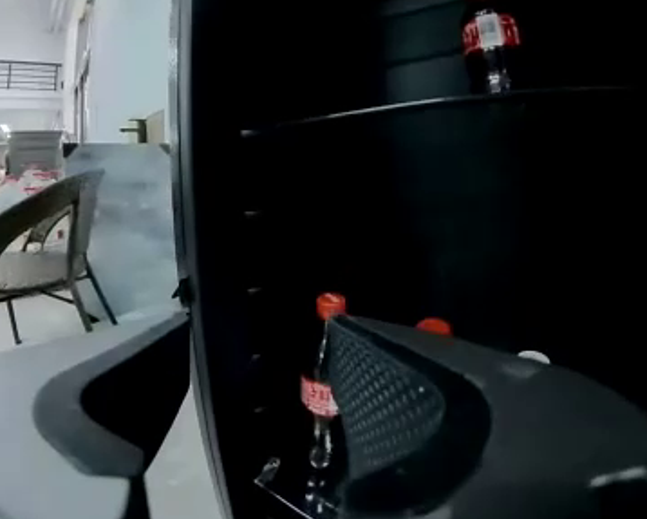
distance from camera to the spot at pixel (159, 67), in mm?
Looks like 1126 mm.
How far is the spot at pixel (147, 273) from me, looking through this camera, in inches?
Estimated at 48.5 in.
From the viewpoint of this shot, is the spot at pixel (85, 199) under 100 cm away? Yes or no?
yes
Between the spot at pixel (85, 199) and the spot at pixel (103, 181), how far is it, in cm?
That's roughly 49.6 cm.
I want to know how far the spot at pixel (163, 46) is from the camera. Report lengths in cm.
Close to 106.3 cm.
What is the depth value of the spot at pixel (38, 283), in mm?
The depth is 501 mm.
